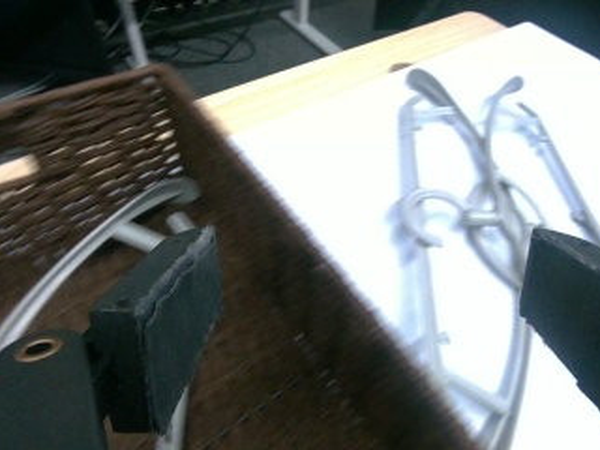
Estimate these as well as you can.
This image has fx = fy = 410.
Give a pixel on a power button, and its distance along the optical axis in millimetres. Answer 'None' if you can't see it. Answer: None
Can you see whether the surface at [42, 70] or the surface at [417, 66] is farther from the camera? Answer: Of the surface at [42, 70] and the surface at [417, 66], the more remote from the camera is the surface at [42, 70].
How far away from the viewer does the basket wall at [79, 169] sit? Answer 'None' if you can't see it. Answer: The distance from the camera to the basket wall at [79, 169] is 288 mm.
